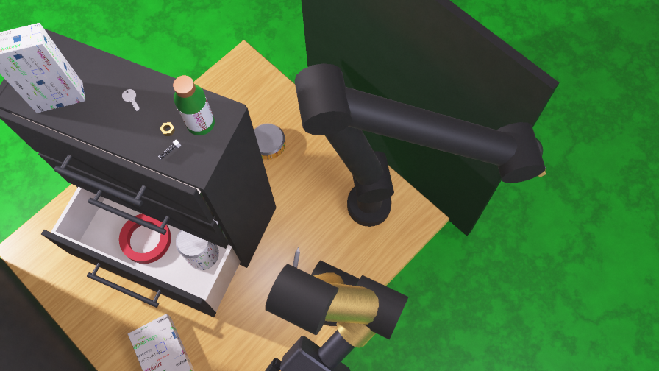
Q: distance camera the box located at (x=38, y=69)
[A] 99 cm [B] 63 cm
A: A
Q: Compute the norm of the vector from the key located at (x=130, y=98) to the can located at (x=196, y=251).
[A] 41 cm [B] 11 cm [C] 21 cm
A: A
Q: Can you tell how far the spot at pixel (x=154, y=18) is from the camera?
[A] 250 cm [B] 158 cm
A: A
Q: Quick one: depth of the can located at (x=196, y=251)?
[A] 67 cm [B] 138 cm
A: B
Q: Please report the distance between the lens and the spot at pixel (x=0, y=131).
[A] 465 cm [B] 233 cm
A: B
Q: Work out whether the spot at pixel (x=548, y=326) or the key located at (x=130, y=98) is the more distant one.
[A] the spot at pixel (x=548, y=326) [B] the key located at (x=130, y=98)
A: A
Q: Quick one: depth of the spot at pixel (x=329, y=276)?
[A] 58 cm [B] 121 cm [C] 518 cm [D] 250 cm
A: B
